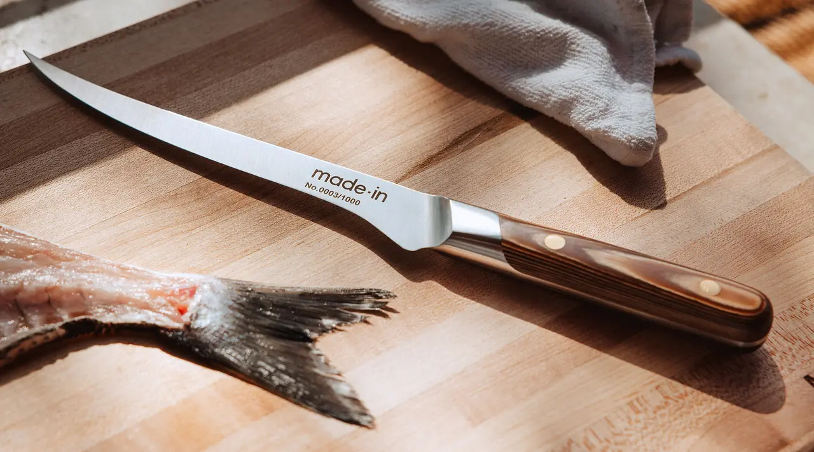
how wide would u say the knife handle near (622, 280) is
Give it in metres. Answer in a sentence.
=> Edge to edge, the knife handle near (622, 280) spans 0.021 m.
Decide: the knife handle near (622, 280) or the knife near (462, 227), larger in actual size. Answer in a sentence.
=> Of the knife handle near (622, 280) and the knife near (462, 227), the object with the longer maximum extent is the knife.
Range to the knife handle near (622, 280), in metres? Answer in a sentence.
=> The photo places the knife handle near (622, 280) at a depth of 0.350 m.
